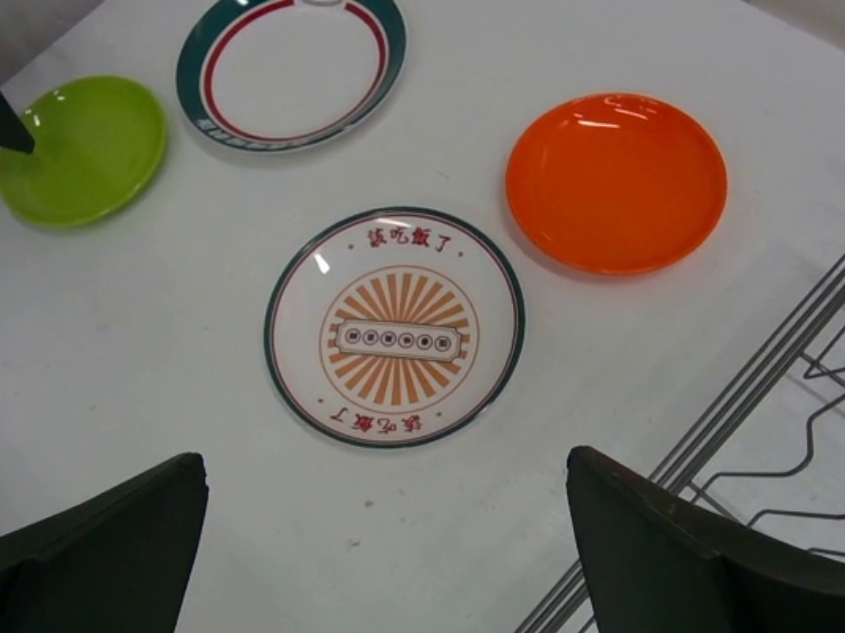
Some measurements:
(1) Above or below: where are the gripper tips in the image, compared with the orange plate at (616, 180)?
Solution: Below.
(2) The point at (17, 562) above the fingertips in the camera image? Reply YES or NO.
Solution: NO.
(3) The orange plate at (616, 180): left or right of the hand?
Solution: right
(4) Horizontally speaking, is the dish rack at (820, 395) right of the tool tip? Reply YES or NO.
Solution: YES.
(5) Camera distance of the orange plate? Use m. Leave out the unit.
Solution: 0.450
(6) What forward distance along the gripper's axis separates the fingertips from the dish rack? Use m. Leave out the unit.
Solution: 0.160
